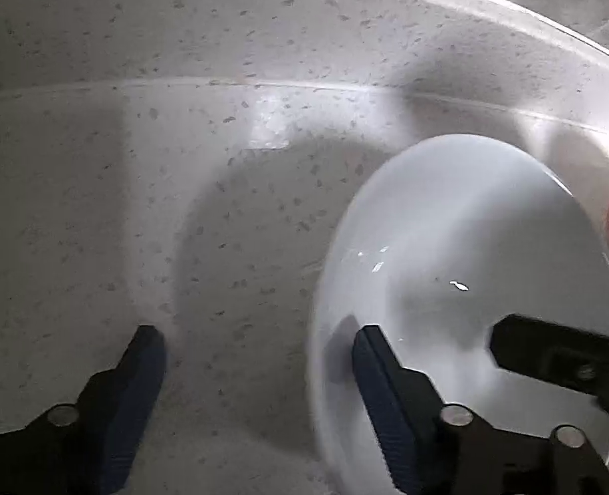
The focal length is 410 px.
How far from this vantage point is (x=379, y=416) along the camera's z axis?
0.09 meters

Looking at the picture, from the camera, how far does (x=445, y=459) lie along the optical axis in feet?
0.23

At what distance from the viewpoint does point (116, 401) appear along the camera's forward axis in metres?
0.08

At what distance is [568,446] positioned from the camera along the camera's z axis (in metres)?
0.06

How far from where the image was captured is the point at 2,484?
5.0 cm

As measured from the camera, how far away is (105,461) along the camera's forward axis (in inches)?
2.54
